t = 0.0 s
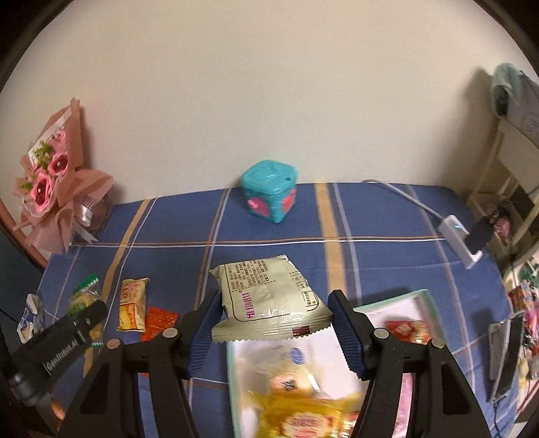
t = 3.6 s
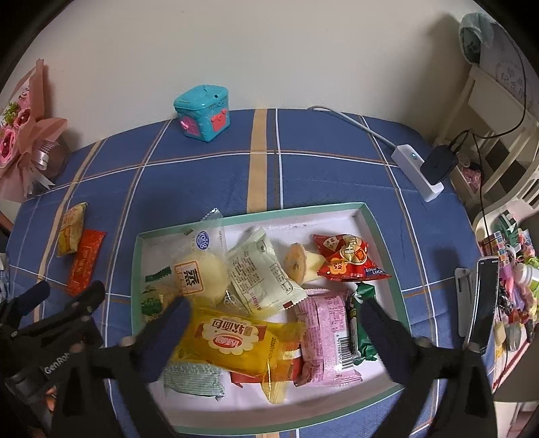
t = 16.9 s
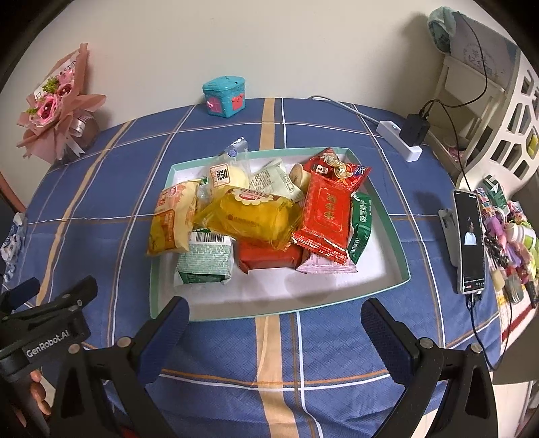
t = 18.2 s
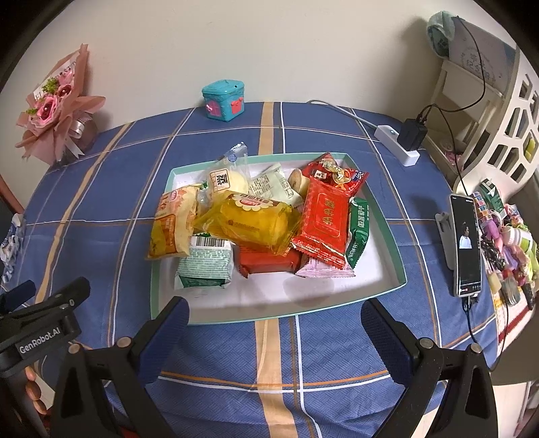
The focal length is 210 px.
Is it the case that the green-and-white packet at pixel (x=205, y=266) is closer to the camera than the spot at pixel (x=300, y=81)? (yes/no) Yes.
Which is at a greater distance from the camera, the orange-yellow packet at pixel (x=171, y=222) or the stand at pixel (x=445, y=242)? The stand.
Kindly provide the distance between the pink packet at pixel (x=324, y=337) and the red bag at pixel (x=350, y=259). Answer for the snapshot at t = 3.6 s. 7.8 cm.
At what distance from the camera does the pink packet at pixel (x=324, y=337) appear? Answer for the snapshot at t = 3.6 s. 16.2 cm.
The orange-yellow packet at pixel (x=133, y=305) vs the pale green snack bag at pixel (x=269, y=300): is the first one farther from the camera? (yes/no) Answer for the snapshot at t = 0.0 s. Yes.
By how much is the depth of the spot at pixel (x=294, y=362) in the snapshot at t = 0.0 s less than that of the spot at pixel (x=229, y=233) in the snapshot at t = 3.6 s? 5.8 cm.
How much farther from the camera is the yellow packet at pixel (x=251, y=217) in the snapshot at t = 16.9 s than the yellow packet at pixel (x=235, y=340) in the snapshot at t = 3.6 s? 6.0 cm.
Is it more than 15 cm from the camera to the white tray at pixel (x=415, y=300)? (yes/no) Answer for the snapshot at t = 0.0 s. Yes.
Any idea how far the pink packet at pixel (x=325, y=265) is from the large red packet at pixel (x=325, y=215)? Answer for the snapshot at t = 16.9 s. 5.1 cm.
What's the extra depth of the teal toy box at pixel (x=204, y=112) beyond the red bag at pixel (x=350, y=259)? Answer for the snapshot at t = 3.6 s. 8.2 cm.
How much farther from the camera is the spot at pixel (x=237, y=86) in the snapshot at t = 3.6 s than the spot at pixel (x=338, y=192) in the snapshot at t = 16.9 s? 9.1 cm.
